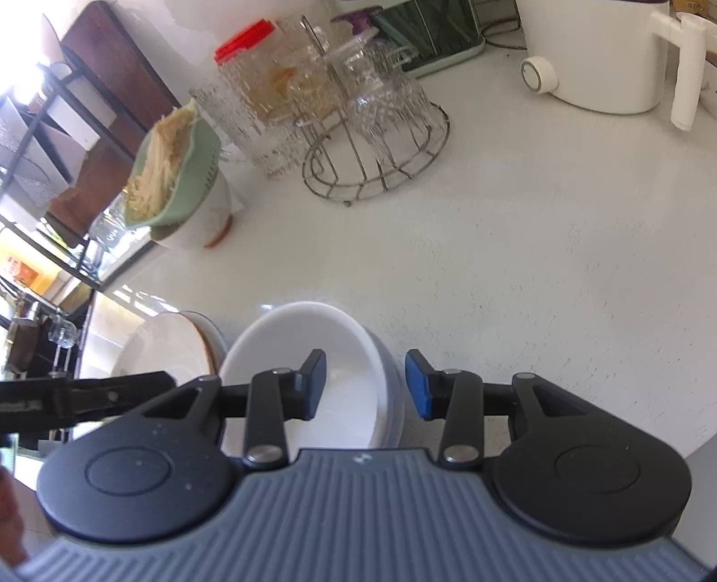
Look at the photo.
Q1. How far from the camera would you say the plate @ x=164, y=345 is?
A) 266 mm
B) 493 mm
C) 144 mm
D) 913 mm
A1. A)

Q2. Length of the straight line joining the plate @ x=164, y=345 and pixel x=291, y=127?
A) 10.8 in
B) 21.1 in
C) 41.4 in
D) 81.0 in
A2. A)

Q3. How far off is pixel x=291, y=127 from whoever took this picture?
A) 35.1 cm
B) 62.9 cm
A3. A)

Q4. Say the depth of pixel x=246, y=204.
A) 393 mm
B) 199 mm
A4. A)

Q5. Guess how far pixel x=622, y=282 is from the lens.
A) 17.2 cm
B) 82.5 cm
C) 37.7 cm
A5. A)

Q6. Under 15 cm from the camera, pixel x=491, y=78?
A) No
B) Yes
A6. A)

